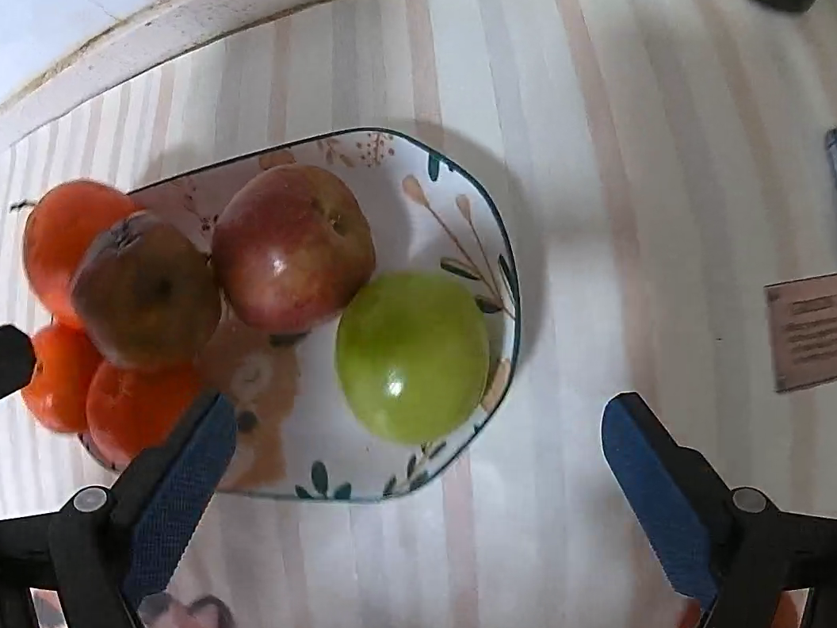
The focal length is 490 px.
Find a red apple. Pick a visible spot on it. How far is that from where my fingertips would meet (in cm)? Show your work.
Where the fingertips would meet: pixel (423, 397), depth ≈ 12.9 cm
Red apple: pixel (291, 250), depth ≈ 17.0 cm
Forward = object depth - fingertip depth = 17.0 - 12.9 = 4.1 cm
Right of the fingertips ≈ -4.6 cm
Down from the fingertips ≈ -4.0 cm
Distance = √(forward² + right² + down²) = √(4.1² + (-4.6)² + (-4.0)²) = 7.3 cm
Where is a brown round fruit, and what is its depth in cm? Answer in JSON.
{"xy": [145, 290], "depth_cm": 15.8}
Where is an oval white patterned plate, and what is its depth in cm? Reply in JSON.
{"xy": [300, 448], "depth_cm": 20.6}
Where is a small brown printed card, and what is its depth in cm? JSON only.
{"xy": [827, 326], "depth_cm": 16.7}
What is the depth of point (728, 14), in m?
0.205
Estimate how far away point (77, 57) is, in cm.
27.7
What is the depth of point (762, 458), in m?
0.165
